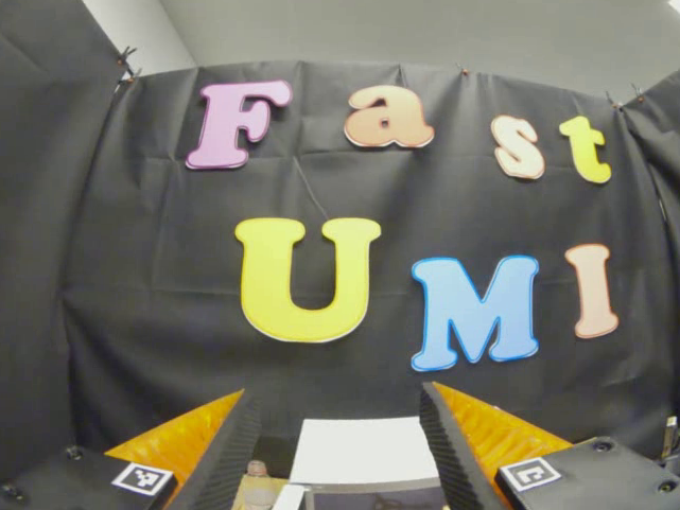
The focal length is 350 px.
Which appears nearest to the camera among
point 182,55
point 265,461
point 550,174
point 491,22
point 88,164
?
point 265,461

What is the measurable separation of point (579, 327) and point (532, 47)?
7.552 ft

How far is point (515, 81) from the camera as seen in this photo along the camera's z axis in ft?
3.30

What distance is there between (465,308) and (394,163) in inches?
18.74

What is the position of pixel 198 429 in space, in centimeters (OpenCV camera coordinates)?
(-5.4, 7.8, 10.8)

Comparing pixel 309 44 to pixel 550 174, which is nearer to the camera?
pixel 550 174

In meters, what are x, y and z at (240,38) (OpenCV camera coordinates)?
(-0.757, -1.841, 1.991)

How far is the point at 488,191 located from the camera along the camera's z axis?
2.905 feet

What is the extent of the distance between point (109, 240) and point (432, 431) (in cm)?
93.4

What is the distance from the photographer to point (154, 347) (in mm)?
718

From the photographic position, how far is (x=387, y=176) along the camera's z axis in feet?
2.90

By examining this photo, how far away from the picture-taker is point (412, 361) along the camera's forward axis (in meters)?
0.78

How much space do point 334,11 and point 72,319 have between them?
2409 mm

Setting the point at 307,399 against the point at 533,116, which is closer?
the point at 307,399

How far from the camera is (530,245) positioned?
2.794 feet

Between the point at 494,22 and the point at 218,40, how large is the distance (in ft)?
6.76

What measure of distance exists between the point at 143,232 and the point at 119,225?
0.08 metres

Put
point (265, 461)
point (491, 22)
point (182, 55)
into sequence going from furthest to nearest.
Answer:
point (182, 55) → point (491, 22) → point (265, 461)

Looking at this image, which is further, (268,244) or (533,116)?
(533,116)

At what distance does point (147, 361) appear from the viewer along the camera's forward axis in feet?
2.31

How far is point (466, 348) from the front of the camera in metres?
0.79

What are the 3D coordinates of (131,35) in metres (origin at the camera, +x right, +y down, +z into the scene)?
(-1.266, -1.477, 1.329)

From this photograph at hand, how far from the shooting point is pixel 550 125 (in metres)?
0.95
